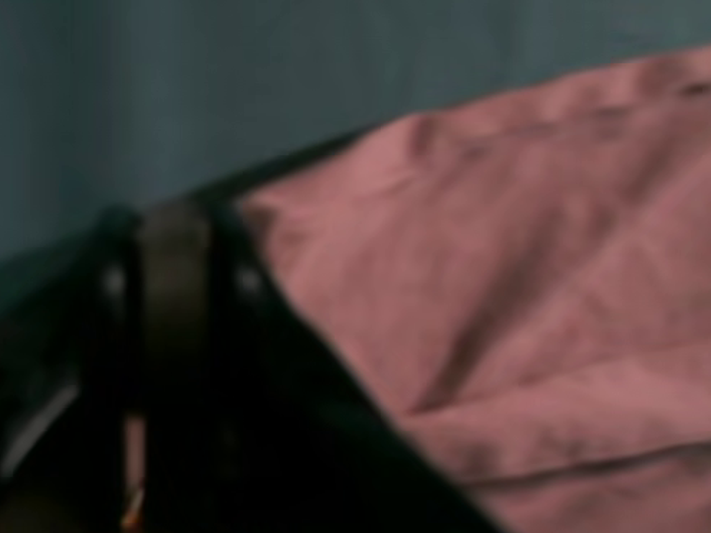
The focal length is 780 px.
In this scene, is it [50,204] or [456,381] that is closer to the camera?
[50,204]

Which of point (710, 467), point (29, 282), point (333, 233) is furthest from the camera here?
point (710, 467)

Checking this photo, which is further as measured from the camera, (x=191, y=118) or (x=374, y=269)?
(x=374, y=269)

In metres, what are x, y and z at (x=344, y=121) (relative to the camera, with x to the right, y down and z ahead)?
(-0.004, -0.039, 0.221)

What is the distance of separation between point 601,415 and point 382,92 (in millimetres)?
131

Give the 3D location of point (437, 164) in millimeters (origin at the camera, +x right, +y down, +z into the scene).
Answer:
(22, -29, 241)

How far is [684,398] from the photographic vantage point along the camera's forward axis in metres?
0.315

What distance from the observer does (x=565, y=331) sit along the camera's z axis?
293 mm

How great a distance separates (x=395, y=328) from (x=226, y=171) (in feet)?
0.248

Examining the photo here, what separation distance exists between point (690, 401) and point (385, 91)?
0.171 metres

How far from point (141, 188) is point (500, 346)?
13.7 cm

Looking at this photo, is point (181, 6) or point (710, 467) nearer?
point (181, 6)

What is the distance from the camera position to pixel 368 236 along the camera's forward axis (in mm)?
228

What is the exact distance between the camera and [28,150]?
0.534 feet

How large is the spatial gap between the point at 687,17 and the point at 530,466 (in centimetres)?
17.2

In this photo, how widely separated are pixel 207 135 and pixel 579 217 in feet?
0.484

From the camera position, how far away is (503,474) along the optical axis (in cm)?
25.3

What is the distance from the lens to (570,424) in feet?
0.880

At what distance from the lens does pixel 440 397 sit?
25.3cm

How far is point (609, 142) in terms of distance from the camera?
11.68 inches

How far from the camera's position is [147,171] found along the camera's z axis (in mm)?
183

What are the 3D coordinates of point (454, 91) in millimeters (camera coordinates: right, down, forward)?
(27, -51, 247)

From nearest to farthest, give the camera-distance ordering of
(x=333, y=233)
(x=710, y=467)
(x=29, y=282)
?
(x=29, y=282) < (x=333, y=233) < (x=710, y=467)
